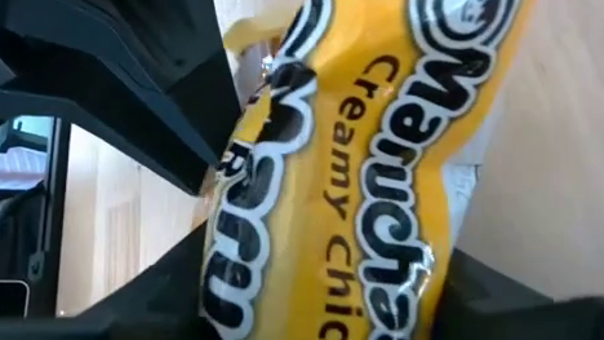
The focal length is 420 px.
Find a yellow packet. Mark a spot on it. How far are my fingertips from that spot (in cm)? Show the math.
Where the fingertips would meet: pixel (293, 228), depth ≈ 10.9 cm
Yellow packet: pixel (359, 182), depth ≈ 6.8 cm
Ahead = object depth - fingertip depth = 6.8 - 10.9 = -4.1 cm
Right of the fingertips ≈ 0.7 cm
Down from the fingertips ≈ -1.4 cm
Straight-line distance = √(ahead² + right² + down²) = √((-4.1)² + 0.7² + (-1.4)²) = 4.4 cm
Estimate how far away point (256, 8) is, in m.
0.174
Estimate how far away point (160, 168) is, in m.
0.140
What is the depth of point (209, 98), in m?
0.121
